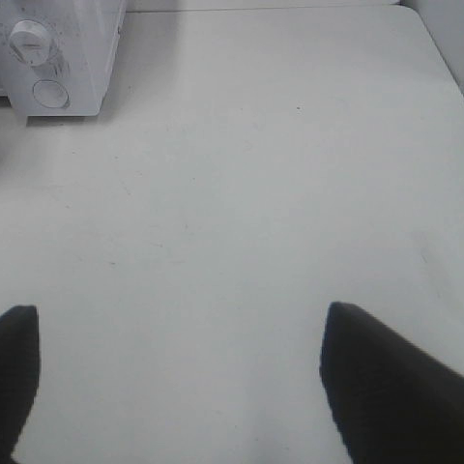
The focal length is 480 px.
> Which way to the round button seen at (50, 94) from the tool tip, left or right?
Left
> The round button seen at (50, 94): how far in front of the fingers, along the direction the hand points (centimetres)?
About 41.4 cm
